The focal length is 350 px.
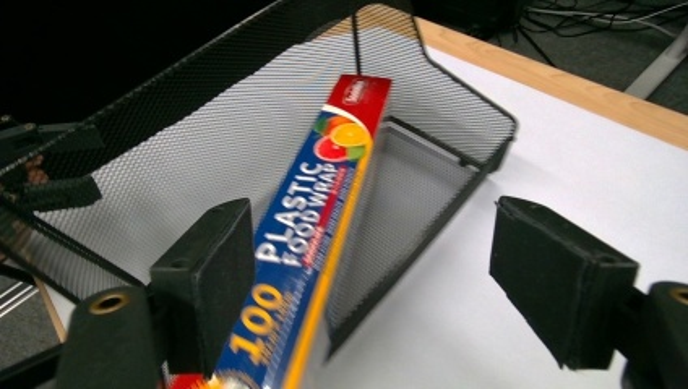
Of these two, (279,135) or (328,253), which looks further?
(279,135)

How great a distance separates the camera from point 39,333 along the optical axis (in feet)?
3.456

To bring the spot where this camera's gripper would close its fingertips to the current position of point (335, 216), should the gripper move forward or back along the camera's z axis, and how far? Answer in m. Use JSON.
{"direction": "forward", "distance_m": 0.113}

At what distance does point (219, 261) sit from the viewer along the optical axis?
2.84 inches

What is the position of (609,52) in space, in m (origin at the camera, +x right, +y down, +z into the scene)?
(1.128, -0.601, 1.484)

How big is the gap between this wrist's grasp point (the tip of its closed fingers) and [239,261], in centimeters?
4.5

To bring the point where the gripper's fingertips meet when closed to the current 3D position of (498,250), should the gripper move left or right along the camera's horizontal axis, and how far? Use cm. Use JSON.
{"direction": "right", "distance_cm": 3.2}

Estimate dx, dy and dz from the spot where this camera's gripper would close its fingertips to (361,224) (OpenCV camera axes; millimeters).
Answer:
(8, 22, 216)

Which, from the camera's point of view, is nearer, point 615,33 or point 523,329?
point 523,329

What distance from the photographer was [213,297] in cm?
7.0

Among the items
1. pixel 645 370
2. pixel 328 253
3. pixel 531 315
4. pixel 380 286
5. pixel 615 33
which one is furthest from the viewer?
pixel 615 33

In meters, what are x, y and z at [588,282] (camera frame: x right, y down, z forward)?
(0.046, 0.017, 0.065)

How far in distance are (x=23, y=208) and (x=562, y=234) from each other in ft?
1.055

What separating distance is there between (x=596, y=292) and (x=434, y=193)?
0.915 feet

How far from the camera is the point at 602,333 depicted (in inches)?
2.66

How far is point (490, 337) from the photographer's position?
10.33 inches

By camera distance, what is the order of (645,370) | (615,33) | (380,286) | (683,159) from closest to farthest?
(645,370) < (380,286) < (683,159) < (615,33)

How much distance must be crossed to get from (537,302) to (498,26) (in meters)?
1.844

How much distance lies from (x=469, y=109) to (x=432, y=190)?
82 millimetres

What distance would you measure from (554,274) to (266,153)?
1.165 ft

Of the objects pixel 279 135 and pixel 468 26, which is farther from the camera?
pixel 468 26

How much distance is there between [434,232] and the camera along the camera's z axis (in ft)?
0.903

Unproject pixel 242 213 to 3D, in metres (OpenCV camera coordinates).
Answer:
(-0.025, 0.005, 0.087)

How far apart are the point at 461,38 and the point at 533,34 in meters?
1.410

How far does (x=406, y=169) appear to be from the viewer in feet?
1.186

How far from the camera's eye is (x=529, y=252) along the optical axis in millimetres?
81

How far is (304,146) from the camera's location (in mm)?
266
